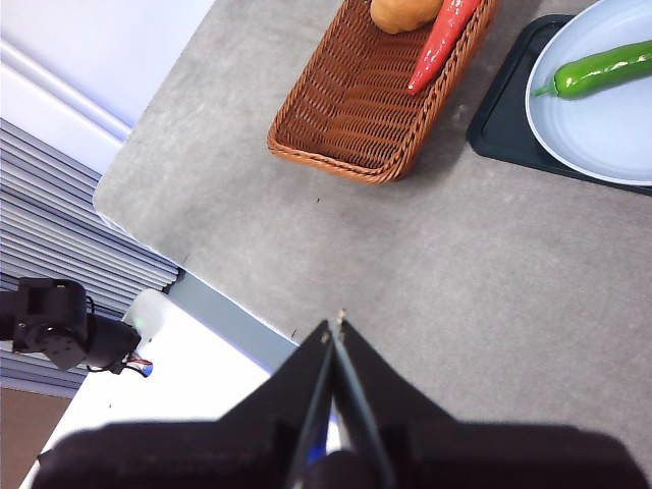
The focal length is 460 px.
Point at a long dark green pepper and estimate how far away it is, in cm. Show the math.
Position in the image: (601, 69)
Endpoints: (588, 56), (599, 90)
Apparent size = sqrt((599 - 588)**2 + (90 - 56)**2) = 36 px
Actual size ~ 3.0 cm
Distance = focal length * actual size / apparent size = 460 * 3.0 / 36 = 38.3 cm
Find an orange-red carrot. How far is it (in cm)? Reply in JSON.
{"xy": [438, 46], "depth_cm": 46.0}
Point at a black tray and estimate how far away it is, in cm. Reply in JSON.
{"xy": [499, 122], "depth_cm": 44.7}
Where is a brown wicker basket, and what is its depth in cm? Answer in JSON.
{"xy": [346, 113], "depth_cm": 55.1}
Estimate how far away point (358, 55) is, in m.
0.562
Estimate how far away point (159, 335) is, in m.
0.588
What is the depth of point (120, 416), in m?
0.566
